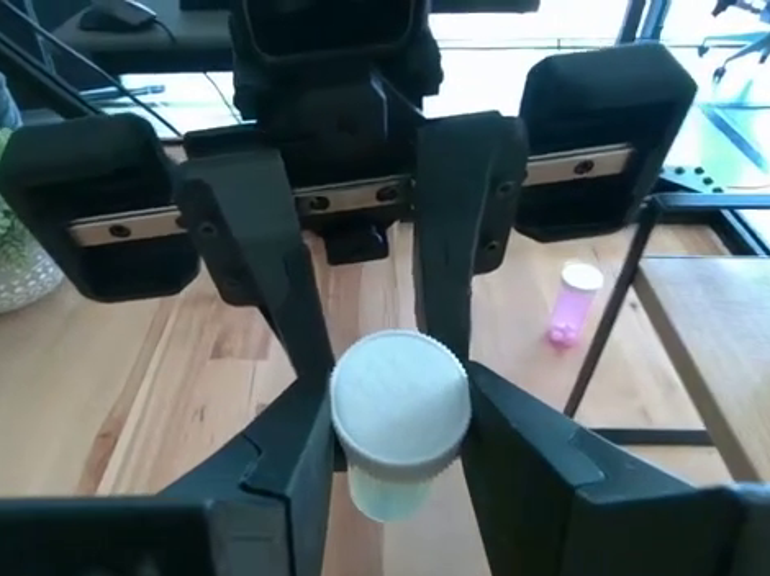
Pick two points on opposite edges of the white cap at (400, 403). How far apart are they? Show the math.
Physical size: about 2.7 cm
Endpoints: (393, 331), (409, 481)
Size in the image = sqrt((409 - 393)^2 + (481 - 331)^2) = 151 px
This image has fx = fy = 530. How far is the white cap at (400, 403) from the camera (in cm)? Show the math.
Depth = focal length * physical size / size in the image = 530 * 2.7 / 151 = 9.5 cm
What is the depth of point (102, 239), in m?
0.154
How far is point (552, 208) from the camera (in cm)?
17.9
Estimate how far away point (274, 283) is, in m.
0.129
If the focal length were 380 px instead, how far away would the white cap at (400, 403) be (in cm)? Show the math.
Depth = focal length * physical size / size in the image = 380 * 2.7 / 151 = 6.8 cm
